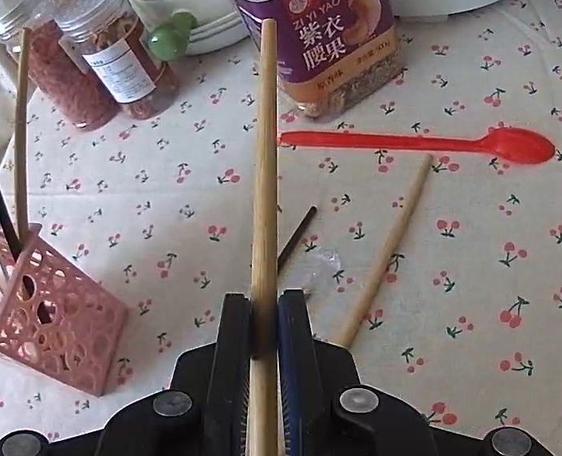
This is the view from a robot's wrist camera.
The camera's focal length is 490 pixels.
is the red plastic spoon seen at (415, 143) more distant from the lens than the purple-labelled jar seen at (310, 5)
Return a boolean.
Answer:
True
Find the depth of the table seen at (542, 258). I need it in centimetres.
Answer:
It's 24.5 cm away.
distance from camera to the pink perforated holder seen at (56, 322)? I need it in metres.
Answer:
Maybe 0.255 m.
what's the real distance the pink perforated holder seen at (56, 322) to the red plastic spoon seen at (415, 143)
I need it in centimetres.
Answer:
My estimate is 24.7 cm.
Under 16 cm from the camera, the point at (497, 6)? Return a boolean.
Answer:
False
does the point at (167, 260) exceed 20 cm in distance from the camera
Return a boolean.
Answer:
True
